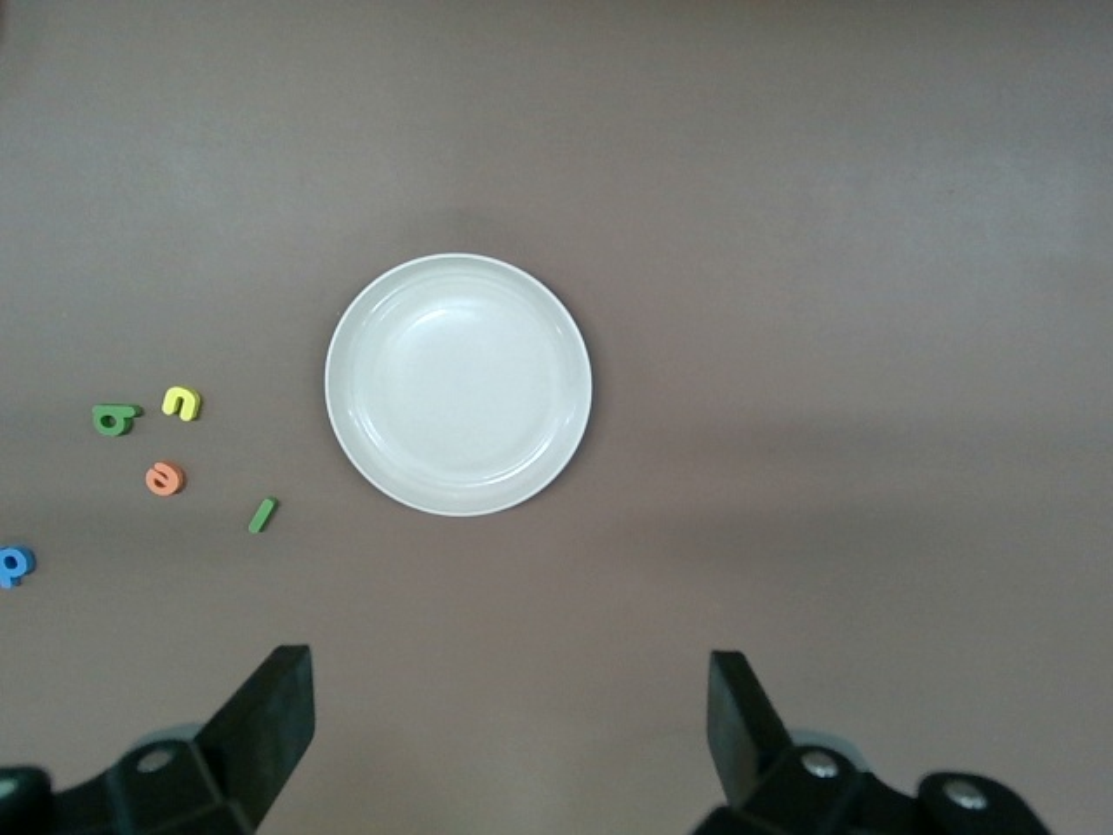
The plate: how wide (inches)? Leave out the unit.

7.8

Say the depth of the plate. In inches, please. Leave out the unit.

20.5

